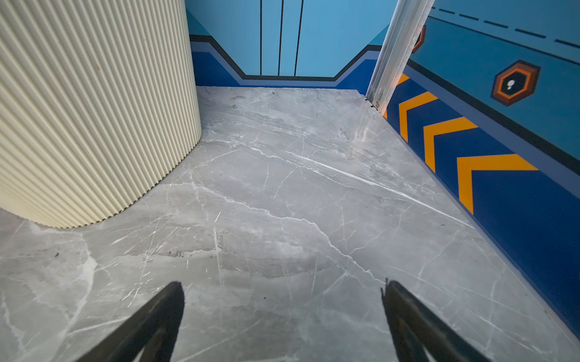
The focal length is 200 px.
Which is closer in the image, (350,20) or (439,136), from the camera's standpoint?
(439,136)

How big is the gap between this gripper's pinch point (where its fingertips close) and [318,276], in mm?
92

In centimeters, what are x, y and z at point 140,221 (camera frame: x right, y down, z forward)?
(-13.7, 4.2, 19.5)

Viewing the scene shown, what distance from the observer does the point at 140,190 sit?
8.21 inches

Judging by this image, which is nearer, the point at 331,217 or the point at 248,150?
the point at 331,217

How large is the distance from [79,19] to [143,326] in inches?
6.41

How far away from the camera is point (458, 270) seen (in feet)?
0.623

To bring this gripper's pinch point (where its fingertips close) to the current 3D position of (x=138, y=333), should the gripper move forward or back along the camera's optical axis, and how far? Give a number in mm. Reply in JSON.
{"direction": "back", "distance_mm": 27}

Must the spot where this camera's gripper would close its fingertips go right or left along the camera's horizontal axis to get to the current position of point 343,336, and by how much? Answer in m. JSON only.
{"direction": "right", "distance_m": 0.045}

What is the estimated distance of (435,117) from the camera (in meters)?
0.350

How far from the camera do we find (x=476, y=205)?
291 millimetres

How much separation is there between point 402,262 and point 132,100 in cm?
27.4

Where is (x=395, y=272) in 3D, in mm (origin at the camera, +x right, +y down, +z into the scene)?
(101, 82, 183)

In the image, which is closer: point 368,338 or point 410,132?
point 368,338

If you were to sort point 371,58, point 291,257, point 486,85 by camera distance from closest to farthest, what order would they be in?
point 291,257
point 486,85
point 371,58

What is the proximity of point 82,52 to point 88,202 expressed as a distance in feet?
0.366

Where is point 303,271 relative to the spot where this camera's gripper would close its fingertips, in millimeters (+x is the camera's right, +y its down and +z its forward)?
(19, 28, 83)

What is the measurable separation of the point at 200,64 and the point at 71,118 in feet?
1.002

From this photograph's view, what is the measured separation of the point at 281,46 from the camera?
1.300 feet

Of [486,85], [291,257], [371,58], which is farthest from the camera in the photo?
[371,58]

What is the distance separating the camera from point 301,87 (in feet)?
1.480

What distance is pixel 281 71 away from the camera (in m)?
0.426

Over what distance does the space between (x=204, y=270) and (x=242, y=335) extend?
5.5cm

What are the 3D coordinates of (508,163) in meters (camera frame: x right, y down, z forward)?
(0.280, -0.014, 0.252)

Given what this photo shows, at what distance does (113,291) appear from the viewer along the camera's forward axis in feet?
0.508

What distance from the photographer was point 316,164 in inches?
10.76

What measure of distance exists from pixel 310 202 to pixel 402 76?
1.177 ft
